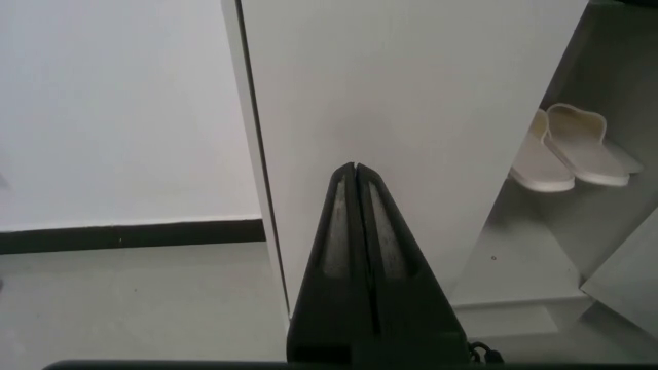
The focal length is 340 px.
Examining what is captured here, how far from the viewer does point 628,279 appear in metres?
0.45

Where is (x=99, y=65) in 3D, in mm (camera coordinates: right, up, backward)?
(-330, 181, -489)

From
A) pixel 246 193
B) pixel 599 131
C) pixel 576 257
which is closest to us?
pixel 599 131

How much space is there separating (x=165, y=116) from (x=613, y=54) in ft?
2.19

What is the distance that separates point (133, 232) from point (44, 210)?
16.5 centimetres

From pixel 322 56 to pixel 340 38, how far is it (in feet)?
0.05

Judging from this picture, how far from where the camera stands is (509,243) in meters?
0.58

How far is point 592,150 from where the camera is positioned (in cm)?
41.9

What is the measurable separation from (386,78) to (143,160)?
1.699ft

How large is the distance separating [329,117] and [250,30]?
0.08 meters

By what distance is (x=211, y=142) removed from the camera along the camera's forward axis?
0.58 meters

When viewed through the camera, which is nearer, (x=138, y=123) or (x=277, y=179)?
(x=277, y=179)

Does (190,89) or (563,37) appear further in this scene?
(190,89)

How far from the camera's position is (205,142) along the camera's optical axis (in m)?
0.58

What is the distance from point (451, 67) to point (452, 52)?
11 millimetres

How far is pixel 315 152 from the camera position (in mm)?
276

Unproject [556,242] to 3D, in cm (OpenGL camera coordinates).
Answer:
(40.0, -9.1, -58.5)

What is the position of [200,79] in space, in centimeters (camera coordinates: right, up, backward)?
(-18.9, 16.6, -50.9)

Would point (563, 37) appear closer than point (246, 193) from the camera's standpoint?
Yes

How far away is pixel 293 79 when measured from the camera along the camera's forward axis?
0.23 metres

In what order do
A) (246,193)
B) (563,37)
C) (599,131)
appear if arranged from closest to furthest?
(563,37)
(599,131)
(246,193)

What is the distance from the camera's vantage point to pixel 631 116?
1.436 feet

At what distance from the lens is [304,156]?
0.910ft
